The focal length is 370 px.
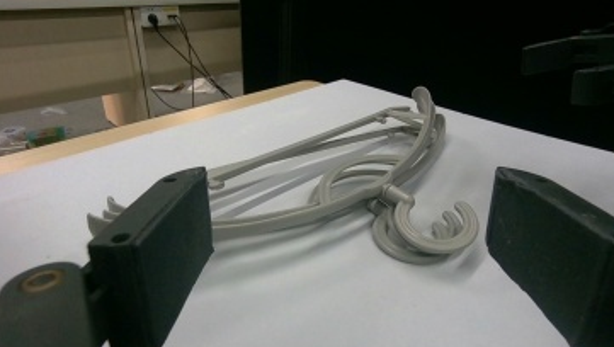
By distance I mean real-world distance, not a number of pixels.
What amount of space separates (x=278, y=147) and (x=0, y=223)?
271 millimetres

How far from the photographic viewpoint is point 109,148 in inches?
17.11

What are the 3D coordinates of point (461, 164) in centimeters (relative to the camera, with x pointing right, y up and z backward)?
(18.6, 1.1, -43.7)

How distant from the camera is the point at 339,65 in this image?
1.322 metres

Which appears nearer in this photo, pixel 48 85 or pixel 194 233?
pixel 194 233

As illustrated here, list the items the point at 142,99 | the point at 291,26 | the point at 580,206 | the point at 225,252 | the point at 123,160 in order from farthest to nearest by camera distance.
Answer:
the point at 142,99
the point at 291,26
the point at 123,160
the point at 225,252
the point at 580,206

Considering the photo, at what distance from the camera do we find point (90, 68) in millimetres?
1501

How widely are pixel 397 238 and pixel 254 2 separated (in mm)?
1338

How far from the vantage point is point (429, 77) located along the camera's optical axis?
1063 mm

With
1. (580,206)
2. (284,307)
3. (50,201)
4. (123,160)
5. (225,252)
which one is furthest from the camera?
(123,160)

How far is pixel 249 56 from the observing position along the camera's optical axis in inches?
59.92

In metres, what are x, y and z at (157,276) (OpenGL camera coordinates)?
(-0.029, -0.020, -0.073)

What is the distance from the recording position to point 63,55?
1418 mm

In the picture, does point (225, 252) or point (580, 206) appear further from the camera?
point (225, 252)

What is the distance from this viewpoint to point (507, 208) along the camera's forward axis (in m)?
0.091

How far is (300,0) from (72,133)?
4.580 feet

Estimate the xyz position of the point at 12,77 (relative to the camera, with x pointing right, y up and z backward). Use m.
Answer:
(-1.053, 0.345, -1.339)

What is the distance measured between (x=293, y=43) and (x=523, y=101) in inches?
33.94

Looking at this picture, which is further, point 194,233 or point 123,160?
point 123,160

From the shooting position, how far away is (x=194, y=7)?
1.638 metres

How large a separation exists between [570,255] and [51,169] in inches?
17.68

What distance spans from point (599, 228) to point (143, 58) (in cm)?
178.6

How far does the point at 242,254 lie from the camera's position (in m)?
0.291
